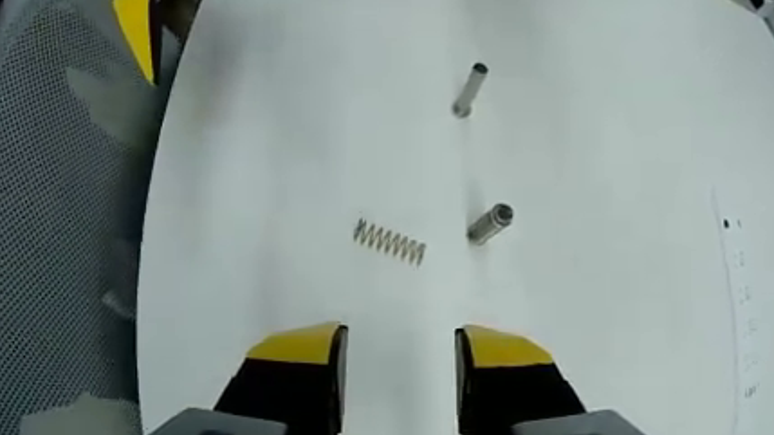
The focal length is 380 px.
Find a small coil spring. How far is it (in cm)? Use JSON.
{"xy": [376, 237], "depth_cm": 27.1}
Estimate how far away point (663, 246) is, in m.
0.295
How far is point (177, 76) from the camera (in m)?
0.307
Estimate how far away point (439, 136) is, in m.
0.311
